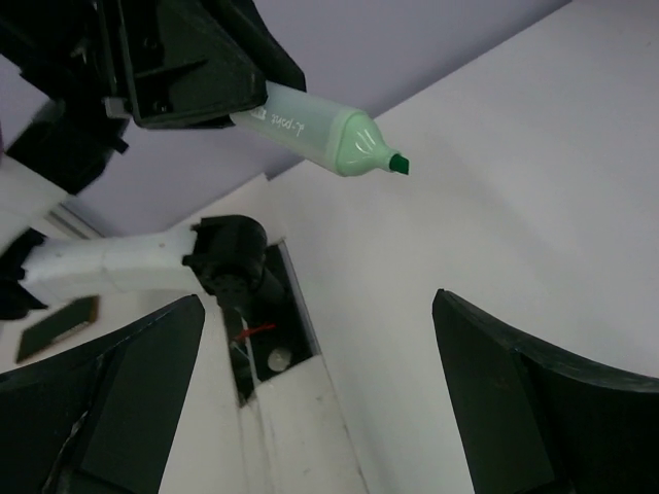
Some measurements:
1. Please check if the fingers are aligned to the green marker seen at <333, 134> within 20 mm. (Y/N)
N.
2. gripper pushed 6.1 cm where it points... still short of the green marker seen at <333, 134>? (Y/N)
N.
